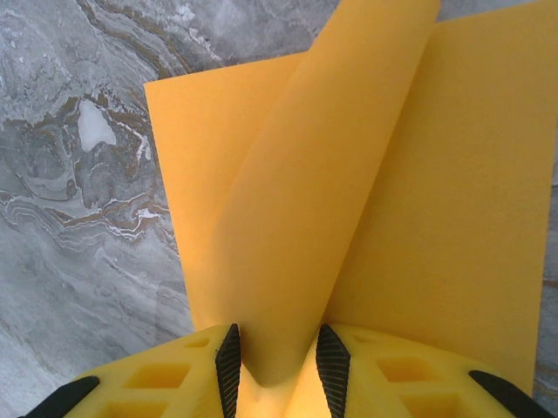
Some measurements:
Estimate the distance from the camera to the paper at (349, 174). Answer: 0.076 m
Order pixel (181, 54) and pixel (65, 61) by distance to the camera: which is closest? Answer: Pixel (181, 54)
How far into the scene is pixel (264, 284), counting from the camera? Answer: 0.093 m
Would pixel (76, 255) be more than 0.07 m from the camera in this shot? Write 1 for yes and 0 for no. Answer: 1
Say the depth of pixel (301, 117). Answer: 0.077 m
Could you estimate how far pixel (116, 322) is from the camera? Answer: 0.149 m
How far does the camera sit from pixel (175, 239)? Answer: 0.114 m
